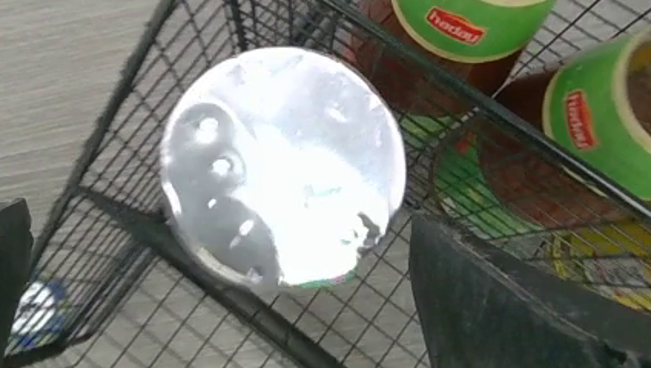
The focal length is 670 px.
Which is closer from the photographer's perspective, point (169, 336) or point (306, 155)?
point (306, 155)

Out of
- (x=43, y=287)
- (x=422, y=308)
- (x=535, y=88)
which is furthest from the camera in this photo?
(x=43, y=287)

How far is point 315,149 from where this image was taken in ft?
0.50

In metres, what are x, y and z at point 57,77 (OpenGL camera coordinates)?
(-0.147, 0.058, -0.344)

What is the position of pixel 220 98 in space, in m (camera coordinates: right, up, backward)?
(-0.025, 0.020, -0.152)

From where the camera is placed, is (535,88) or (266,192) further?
(535,88)

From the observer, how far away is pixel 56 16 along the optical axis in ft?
1.15

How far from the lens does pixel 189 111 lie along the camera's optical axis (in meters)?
0.15

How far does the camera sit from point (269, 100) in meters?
0.15

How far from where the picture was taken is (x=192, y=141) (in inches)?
5.93

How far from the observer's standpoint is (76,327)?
1.036ft

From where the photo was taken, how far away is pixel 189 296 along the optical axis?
1.084 feet

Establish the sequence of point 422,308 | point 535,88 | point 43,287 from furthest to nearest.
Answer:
point 43,287
point 535,88
point 422,308

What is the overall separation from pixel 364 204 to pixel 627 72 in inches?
2.45

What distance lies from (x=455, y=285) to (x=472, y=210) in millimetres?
134

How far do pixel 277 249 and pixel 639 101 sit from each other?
0.270 feet

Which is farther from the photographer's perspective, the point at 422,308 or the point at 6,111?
the point at 6,111

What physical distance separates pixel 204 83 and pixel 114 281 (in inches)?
8.10

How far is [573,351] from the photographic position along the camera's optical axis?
0.274ft

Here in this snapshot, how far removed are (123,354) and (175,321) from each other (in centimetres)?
3.1

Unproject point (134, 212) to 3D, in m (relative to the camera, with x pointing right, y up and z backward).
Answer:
(-0.056, -0.008, -0.187)

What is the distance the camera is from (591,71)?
6.47 inches

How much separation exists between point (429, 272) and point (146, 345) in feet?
0.74
